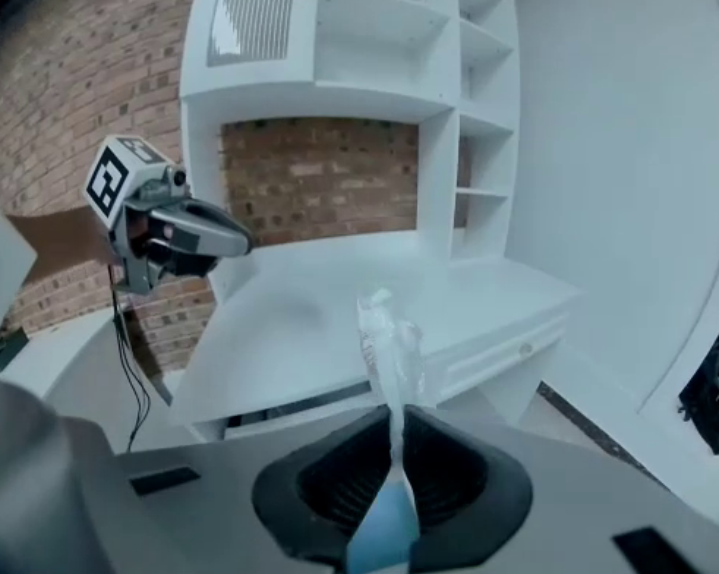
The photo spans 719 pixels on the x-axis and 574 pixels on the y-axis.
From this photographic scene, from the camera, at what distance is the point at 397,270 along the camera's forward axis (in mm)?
694

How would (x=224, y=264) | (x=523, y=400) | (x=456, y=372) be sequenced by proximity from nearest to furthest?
(x=456, y=372)
(x=224, y=264)
(x=523, y=400)

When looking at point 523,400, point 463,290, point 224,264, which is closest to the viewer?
point 463,290

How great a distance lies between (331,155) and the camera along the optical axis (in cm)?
76.5

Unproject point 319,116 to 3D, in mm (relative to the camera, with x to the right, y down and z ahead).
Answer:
(-160, -598, 692)

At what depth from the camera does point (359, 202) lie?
2.816 feet

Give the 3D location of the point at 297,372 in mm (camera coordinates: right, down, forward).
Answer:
(-99, 132, 335)

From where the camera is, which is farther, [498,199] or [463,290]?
[498,199]

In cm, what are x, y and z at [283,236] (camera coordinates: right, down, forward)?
(-29.1, -19.1, 83.8)

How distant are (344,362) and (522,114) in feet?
4.273

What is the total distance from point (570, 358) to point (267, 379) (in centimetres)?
120.4

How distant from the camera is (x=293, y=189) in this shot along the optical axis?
77.9 cm

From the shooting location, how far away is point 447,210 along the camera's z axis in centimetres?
66.1

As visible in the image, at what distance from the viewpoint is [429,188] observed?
0.730 metres

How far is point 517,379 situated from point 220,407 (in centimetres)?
100.2

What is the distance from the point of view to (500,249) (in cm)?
76.8

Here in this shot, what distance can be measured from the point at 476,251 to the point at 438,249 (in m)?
0.256

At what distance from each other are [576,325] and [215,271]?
135.0 cm

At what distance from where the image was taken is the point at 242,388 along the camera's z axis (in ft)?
1.019

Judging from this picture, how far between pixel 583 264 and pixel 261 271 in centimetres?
126.2

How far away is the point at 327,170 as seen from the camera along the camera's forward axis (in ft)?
2.569

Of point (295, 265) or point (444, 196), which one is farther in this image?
point (295, 265)
